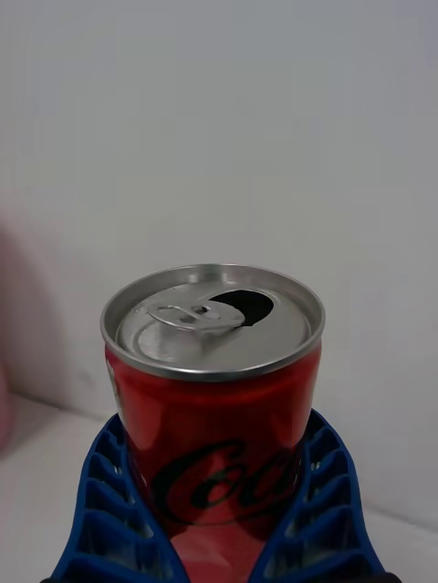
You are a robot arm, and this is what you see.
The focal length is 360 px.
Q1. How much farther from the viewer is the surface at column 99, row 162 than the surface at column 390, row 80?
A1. About 6.8 cm

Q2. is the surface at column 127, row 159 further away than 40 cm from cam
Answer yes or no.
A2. No

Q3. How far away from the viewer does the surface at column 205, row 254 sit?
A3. About 27.6 cm

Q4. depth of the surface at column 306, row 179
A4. About 23.5 cm

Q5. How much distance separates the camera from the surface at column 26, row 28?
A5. About 24.3 cm

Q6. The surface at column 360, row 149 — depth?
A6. About 22.0 cm

